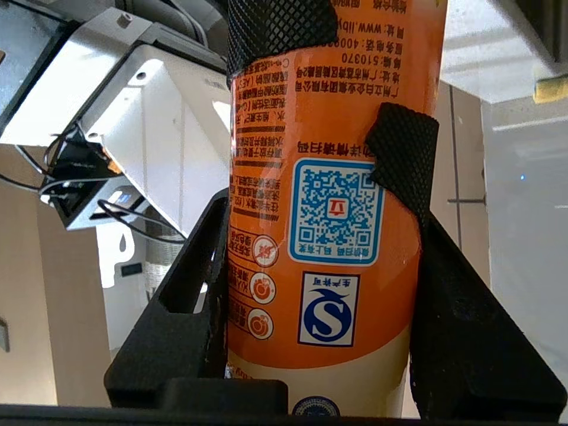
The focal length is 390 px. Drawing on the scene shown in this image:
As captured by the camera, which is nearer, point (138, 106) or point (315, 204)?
point (315, 204)

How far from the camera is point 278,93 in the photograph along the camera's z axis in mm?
85

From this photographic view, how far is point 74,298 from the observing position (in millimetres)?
1004

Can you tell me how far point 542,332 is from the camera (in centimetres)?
59.6

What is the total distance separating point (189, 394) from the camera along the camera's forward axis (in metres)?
0.064

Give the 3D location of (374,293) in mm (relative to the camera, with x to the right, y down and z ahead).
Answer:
(21, 19, 90)

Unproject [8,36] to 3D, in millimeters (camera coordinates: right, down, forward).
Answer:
(-192, -123, 264)

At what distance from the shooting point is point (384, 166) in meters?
0.084

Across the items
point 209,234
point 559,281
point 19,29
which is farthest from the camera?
point 559,281

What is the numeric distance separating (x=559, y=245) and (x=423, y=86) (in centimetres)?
62.9

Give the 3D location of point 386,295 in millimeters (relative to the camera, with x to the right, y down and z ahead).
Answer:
(24, 19, 91)

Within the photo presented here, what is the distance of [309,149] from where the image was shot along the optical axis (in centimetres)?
8.4

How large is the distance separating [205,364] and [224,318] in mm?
21

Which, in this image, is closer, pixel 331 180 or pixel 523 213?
pixel 331 180

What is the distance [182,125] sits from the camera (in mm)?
375

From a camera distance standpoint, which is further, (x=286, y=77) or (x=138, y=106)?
(x=138, y=106)

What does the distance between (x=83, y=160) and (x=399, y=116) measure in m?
0.443

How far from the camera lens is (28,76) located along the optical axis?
11.81 inches

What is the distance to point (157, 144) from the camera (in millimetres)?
385

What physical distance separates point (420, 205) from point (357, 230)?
0.058ft

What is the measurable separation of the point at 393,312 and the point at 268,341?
31 mm

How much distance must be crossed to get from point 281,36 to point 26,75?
30.3cm

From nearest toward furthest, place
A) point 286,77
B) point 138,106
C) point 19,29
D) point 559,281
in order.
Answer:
1. point 286,77
2. point 19,29
3. point 138,106
4. point 559,281
